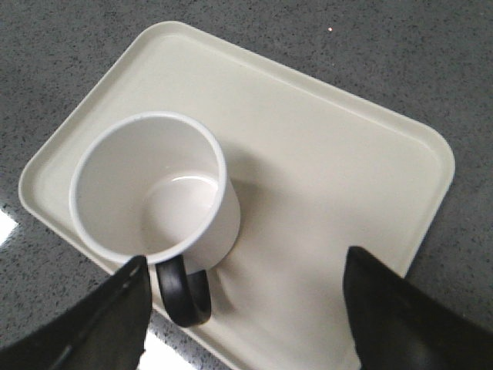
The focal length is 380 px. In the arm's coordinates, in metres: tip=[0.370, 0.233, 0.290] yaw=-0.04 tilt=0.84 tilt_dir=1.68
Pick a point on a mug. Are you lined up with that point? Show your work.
Mug: pixel (152, 194)
Going straight down, the gripper lands at: (293, 327)
Error right in the picture: about -0.107 m
Error up in the picture: about 0.105 m
Picture right, in the arm's axes = (cos(yaw), sin(yaw)) = (cos(-0.04), sin(-0.04)) = (0.999, -0.040)
Picture up, in the arm's axes = (-sin(yaw), cos(yaw)) = (0.040, 0.999)
Move = error right * picture right + error up * picture up = -0.107 * (0.999, -0.040) + 0.105 * (0.040, 0.999) = (-0.103, 0.109) m
Goal = tip + move = (0.370, 0.233) + (-0.103, 0.109) = (0.267, 0.342) m
Distance to move = sqrt((-0.103)^2 + 0.109^2) = 0.150 m
Lined up (within 0.02 m)? 0.150 >= 0.02, so no
